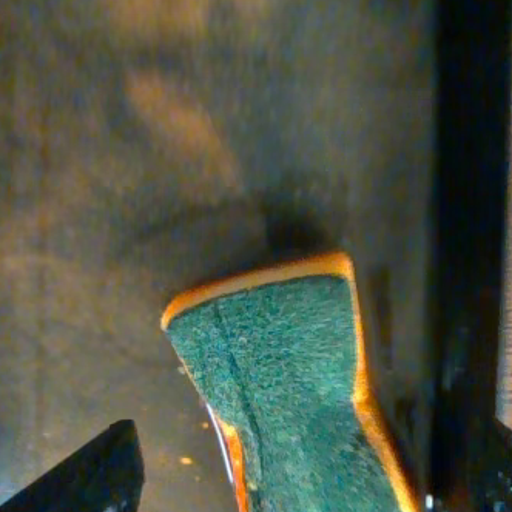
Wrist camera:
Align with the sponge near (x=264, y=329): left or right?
left
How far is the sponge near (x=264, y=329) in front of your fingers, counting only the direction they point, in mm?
46 mm
